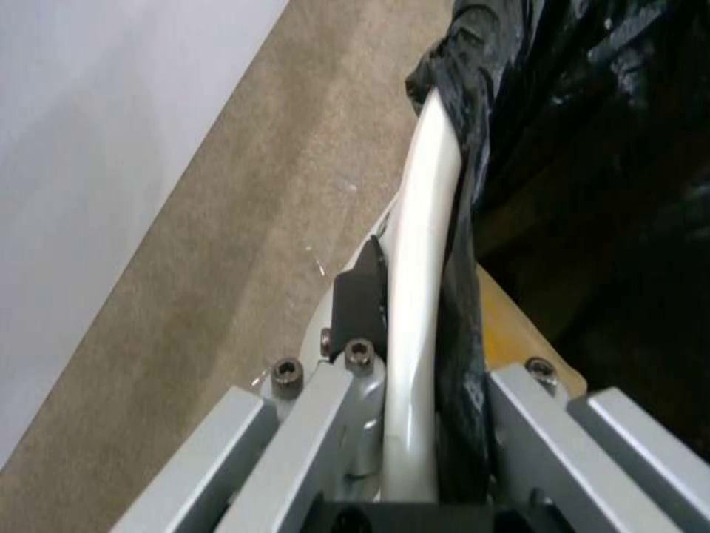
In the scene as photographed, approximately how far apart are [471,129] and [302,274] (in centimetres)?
48.3

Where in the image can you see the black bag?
[591,149]

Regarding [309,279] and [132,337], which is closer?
[132,337]

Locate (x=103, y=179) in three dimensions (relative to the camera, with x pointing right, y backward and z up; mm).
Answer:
(-241, -347, 62)

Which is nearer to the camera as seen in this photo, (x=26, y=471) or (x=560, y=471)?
(x=560, y=471)

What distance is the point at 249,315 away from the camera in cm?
51.7

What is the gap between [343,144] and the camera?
68.7 centimetres

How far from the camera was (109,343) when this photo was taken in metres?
0.44

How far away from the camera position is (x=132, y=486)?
0.40 metres

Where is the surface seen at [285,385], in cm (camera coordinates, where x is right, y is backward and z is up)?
(-1.8, -9.5, -2.3)

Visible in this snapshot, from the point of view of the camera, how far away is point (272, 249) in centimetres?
56.4

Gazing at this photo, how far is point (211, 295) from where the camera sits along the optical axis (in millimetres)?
505

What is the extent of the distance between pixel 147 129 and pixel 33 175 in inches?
5.62

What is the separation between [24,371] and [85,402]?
0.250ft

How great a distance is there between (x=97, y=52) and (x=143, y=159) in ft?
0.48

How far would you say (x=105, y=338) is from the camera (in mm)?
438

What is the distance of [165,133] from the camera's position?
43.4 cm

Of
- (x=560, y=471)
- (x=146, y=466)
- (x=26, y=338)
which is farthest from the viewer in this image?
(x=146, y=466)
